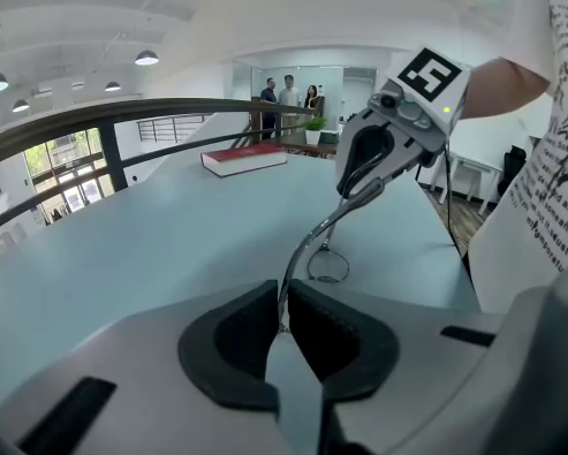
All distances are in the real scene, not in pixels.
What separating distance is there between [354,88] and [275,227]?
19.232 feet

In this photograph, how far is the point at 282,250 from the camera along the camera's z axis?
0.856ft

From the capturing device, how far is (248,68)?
371.5 centimetres

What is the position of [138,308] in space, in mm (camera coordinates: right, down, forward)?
(-168, 101, 165)

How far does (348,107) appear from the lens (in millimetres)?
4429

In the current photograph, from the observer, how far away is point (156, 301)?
0.580ft

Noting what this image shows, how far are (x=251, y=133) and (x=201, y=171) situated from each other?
0.874 metres

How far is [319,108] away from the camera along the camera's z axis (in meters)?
2.746

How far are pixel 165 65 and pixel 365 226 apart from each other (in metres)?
6.497

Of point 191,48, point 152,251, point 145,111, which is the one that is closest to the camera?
point 152,251

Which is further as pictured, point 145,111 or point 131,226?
point 145,111

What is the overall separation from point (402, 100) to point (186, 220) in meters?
0.387

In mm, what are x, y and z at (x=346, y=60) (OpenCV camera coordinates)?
(1561, -4015, 2909)

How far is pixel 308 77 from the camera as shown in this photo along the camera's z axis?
12.393 ft

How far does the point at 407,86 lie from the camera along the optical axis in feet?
0.391

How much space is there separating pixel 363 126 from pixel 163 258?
332 millimetres

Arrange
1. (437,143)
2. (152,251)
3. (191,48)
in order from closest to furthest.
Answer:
(437,143) → (152,251) → (191,48)

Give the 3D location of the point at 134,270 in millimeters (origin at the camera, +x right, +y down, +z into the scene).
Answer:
(-213, 69, 206)

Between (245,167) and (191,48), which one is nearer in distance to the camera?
(245,167)

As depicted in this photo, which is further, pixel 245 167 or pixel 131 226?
pixel 245 167

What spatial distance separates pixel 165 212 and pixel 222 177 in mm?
219

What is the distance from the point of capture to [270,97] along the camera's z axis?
353.6 cm

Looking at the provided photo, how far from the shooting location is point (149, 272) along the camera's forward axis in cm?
20.8
